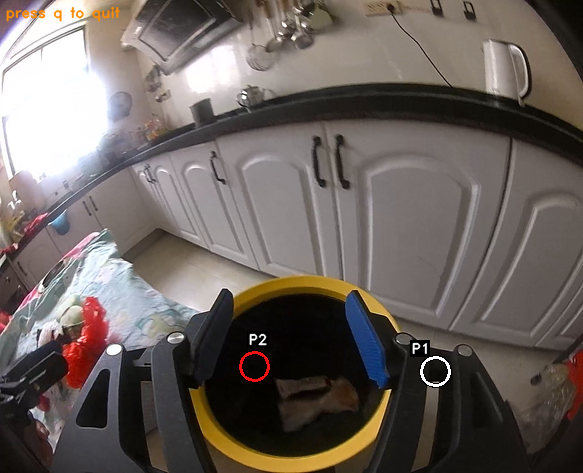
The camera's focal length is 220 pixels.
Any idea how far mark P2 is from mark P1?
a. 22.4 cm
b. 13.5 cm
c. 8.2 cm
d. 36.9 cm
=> d
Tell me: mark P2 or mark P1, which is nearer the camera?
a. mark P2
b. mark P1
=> b
